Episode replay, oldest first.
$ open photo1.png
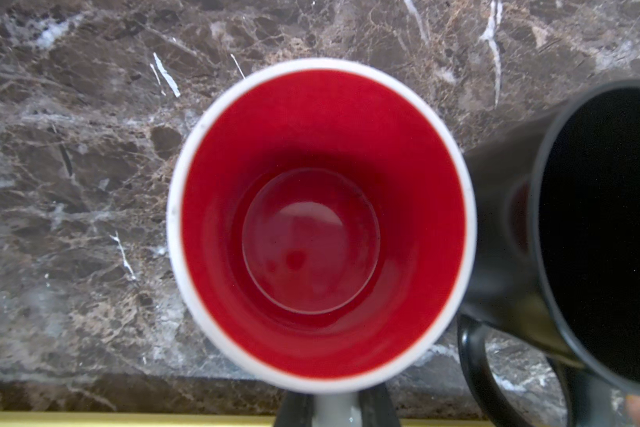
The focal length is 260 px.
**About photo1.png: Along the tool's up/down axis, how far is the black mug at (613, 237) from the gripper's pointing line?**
Up: 0.03 m

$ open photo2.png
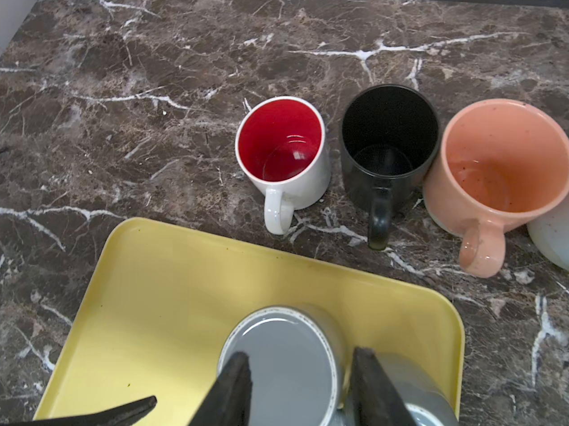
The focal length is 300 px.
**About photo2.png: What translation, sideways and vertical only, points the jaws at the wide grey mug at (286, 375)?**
Left: 0.01 m, then down: 0.08 m

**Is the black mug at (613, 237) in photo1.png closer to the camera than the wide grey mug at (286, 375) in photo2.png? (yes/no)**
Yes

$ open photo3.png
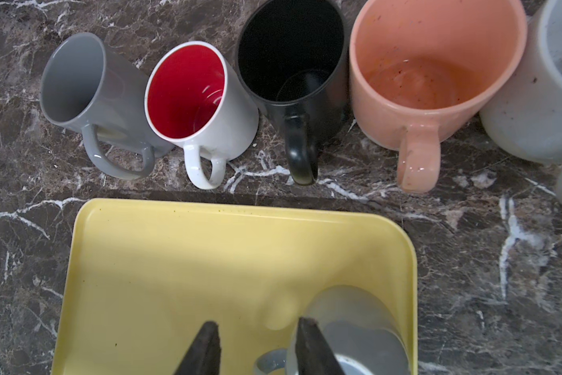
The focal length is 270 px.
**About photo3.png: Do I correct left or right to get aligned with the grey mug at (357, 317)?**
Right

